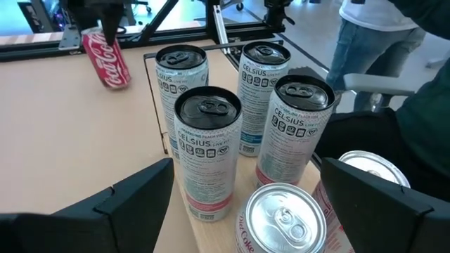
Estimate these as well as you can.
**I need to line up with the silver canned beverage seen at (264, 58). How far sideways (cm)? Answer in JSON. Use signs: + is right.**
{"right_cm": 3.1}

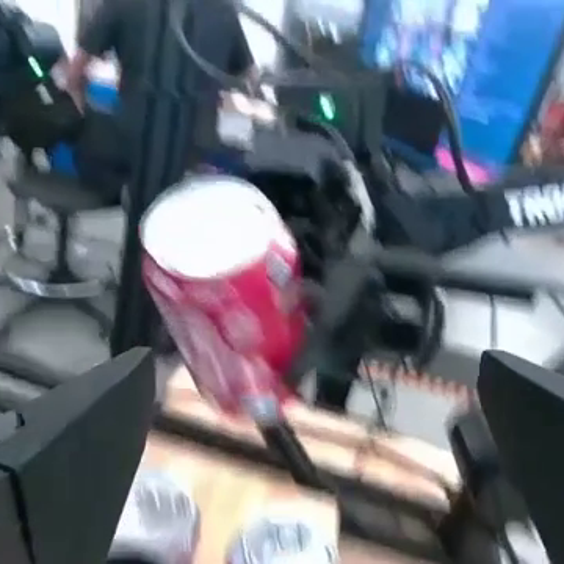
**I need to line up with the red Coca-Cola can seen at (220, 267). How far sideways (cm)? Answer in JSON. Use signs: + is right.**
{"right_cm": -2.9}

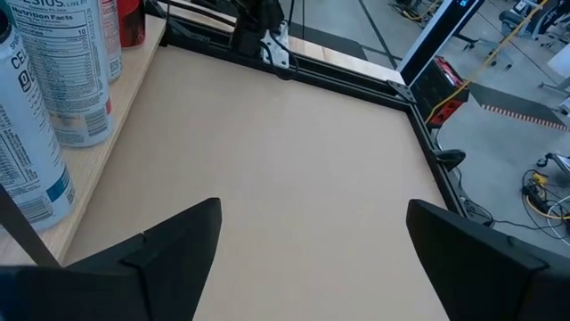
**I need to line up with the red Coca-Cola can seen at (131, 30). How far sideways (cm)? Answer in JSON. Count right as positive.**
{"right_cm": -21.3}

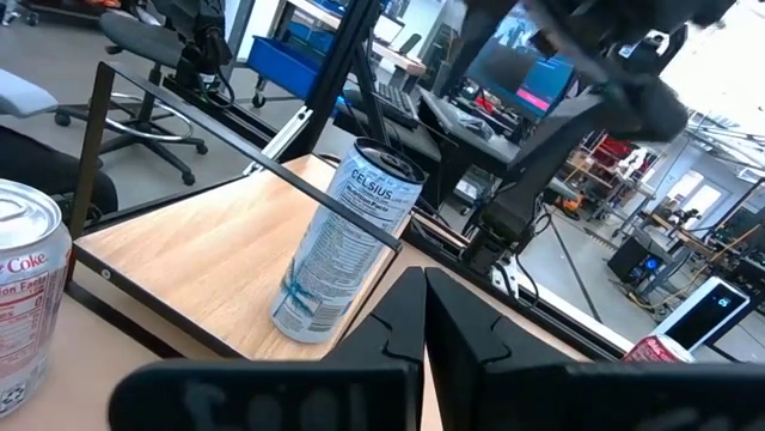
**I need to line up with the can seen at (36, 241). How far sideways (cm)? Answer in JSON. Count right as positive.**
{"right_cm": -18.2}

